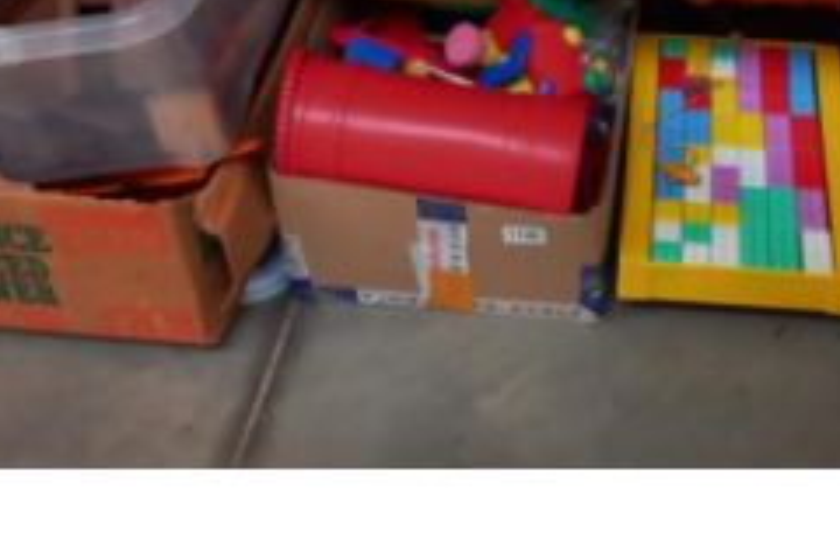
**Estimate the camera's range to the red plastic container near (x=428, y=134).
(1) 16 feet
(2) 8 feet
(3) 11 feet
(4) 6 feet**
4

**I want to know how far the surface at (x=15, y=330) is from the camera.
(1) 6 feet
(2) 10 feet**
1

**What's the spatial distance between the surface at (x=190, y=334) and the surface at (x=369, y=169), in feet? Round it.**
1 foot.

